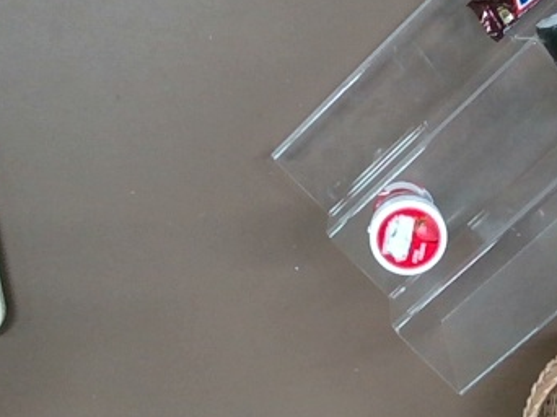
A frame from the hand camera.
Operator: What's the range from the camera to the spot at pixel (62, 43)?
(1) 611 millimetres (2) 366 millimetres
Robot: 1
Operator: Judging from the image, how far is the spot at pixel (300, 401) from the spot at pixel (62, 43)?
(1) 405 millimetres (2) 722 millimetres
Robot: 1
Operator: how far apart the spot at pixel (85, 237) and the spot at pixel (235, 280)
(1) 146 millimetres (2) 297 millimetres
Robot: 1
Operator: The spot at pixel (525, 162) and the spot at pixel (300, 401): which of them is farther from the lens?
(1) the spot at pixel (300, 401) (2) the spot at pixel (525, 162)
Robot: 1
